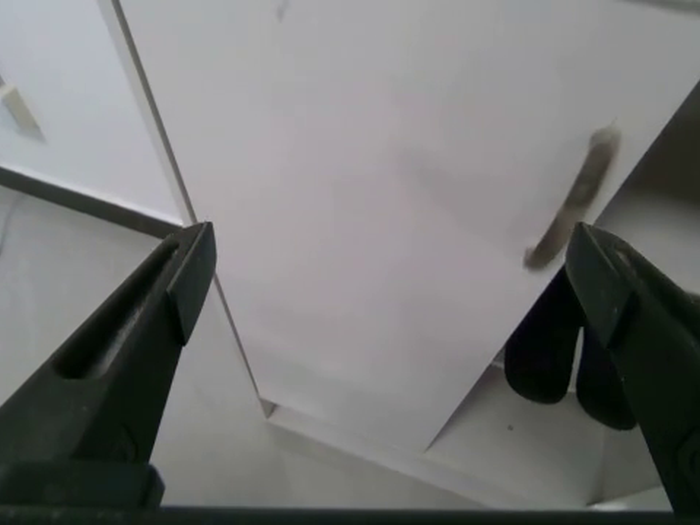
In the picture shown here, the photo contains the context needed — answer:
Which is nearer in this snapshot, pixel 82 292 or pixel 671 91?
pixel 671 91

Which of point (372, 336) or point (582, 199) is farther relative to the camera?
point (372, 336)

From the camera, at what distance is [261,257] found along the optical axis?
391 mm

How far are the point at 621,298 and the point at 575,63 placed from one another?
0.437 ft

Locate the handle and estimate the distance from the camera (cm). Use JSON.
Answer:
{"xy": [582, 197], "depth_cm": 23.1}

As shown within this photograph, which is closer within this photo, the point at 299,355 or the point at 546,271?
the point at 546,271

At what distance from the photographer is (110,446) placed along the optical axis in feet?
0.25

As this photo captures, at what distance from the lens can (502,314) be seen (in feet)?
1.12

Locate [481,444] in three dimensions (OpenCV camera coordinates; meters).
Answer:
(0.203, 0.279, 0.723)

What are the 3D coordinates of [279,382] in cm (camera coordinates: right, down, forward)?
(-9.6, 16.5, 65.4)

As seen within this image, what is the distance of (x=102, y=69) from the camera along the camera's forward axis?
71.3 centimetres

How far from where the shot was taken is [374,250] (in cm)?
33.1

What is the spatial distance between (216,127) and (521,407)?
0.66 meters

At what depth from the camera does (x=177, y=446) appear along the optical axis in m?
0.84

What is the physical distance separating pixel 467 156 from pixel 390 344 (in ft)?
0.78

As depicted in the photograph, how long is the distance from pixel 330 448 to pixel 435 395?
413 mm

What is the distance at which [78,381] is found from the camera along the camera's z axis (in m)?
0.08

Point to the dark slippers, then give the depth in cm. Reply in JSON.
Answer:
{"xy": [554, 350], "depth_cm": 55.0}

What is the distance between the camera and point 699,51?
0.17 meters
